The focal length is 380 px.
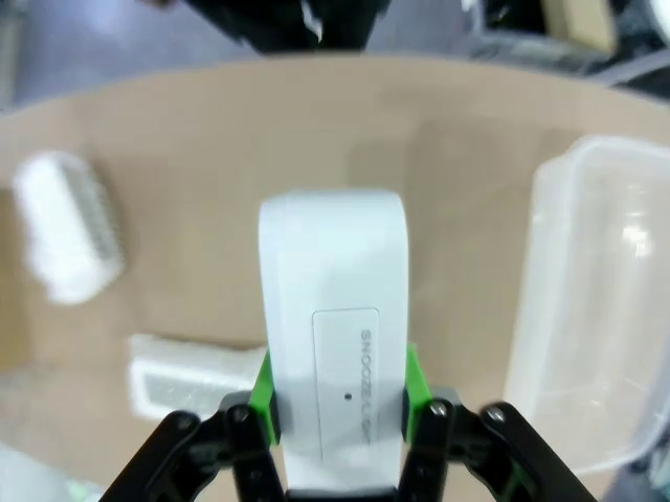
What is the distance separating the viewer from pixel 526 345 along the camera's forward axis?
0.34 metres

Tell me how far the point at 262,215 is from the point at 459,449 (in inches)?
3.52

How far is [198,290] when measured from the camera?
1.257 ft

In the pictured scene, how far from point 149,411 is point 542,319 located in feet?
1.31

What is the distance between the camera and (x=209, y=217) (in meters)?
0.36

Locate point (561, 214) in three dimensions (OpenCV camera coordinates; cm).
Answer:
(16.9, -3.3, 24.9)

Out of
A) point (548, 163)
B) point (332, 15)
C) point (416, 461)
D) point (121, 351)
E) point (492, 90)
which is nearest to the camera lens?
point (416, 461)

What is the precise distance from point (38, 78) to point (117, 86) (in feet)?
4.90

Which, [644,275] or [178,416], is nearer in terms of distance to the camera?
[178,416]

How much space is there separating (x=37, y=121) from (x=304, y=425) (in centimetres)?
48.5

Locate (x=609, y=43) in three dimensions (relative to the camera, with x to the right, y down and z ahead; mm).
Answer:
(883, -692, 851)

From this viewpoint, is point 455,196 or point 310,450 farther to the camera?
point 455,196

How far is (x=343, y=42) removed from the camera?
2.121 ft

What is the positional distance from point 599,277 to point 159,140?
49.6cm

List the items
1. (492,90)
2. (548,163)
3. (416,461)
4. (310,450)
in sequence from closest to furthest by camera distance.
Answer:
1. (416,461)
2. (310,450)
3. (548,163)
4. (492,90)

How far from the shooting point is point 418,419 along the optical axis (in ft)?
0.33

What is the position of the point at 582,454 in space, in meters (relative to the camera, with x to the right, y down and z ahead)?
(0.352, 0.279, 0.410)

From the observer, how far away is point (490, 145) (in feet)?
1.10

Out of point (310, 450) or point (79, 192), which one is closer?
point (310, 450)

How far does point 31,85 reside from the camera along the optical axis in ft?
3.88

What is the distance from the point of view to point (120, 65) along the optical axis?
3.794 feet

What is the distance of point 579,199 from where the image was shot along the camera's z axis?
34.0 centimetres

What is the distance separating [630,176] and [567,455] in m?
0.38
